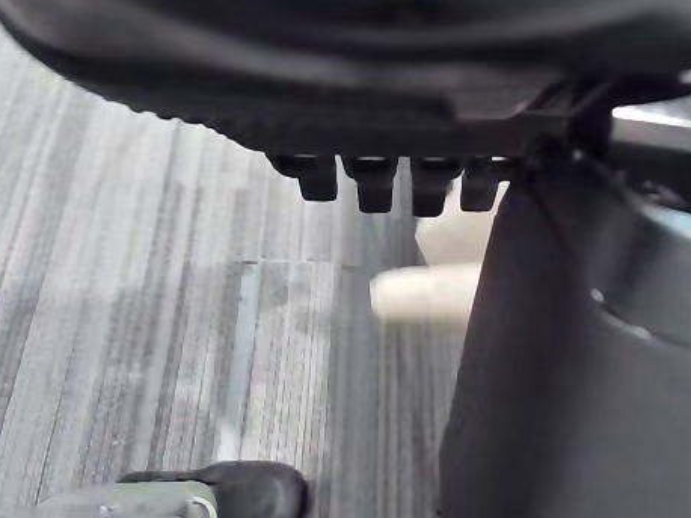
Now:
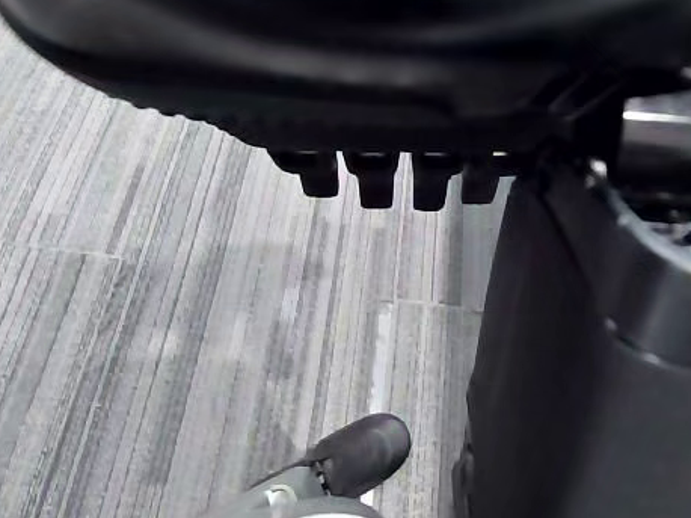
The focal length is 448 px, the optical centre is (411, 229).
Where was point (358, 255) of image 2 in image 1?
[217, 217]
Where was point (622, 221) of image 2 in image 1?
moved
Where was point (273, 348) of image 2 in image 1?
[118, 316]
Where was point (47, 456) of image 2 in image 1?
out of view
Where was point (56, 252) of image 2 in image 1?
out of view
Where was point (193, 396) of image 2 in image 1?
[23, 371]
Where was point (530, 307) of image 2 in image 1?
on the gripper
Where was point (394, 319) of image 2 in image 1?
[258, 279]
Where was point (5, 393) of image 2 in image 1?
out of view
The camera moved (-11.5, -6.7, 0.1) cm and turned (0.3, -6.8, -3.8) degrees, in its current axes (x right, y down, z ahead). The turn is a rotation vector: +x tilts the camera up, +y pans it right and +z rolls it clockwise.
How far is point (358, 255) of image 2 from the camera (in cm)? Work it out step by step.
Match in image 1: (217, 217)
Lens distortion: small
Without the rotation = (217, 217) rotated by (-0.3, 6.8, 3.8) degrees = (278, 209)
Disparity in x = 278 - 358 = -80 px
Pixels from centre = 278 - 411 = -133 px
Depth = (focal length * move right - pixels from centre * move ahead) / disparity = (448 * (-11.5) - (-133) * 0.1) / (-80) = (-5152 - (-13.3)) / (-80) = -5138.7 / (-80) = 64.2 cm
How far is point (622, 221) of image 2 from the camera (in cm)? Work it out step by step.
Match in image 1: it moved, so can't triangulate
Depth by eye ≈ 4.8 cm
